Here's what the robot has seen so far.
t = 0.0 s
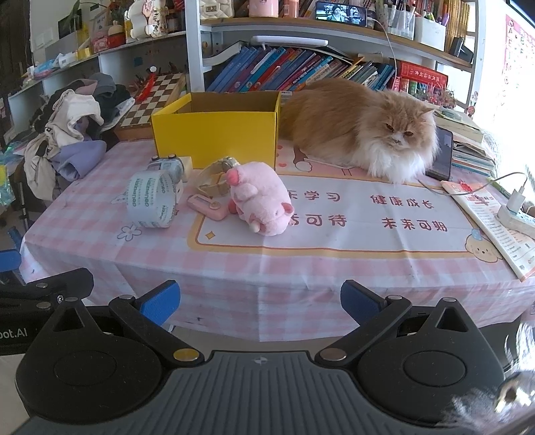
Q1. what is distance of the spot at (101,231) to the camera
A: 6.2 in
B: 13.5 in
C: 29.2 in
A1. B

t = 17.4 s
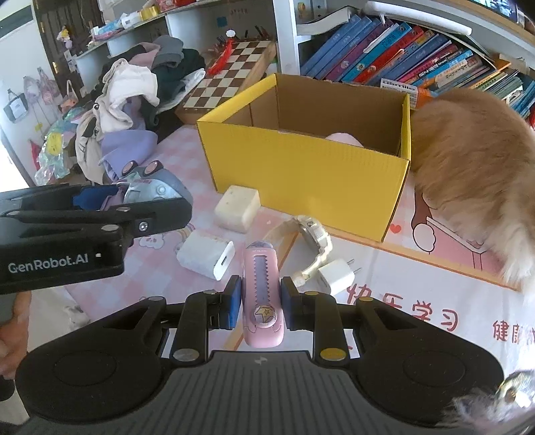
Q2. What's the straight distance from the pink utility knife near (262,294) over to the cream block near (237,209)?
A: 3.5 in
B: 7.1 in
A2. B

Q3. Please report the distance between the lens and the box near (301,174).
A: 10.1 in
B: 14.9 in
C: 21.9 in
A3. A

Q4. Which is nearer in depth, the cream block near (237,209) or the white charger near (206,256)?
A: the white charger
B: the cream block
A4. A

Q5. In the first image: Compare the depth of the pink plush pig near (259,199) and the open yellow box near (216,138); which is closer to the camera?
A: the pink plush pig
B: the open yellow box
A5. A

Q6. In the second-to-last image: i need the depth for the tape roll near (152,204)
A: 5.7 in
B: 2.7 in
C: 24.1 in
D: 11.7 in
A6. D

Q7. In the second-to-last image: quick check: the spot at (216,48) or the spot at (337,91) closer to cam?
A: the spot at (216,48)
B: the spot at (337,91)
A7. B

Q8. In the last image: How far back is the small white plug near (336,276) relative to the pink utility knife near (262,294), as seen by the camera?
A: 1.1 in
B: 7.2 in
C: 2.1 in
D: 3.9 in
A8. D

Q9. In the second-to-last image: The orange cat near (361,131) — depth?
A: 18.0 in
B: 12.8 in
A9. A

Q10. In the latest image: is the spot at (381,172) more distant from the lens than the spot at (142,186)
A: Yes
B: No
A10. A

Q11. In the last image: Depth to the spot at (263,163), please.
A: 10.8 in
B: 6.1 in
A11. A

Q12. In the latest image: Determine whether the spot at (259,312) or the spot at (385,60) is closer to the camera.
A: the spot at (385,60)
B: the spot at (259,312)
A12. B

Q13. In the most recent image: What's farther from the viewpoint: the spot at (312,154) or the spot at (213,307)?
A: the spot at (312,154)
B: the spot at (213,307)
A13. A

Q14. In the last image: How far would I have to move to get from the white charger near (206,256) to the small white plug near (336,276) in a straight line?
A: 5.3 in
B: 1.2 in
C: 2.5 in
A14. A

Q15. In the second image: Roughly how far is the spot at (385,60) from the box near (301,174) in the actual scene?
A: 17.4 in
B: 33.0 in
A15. A

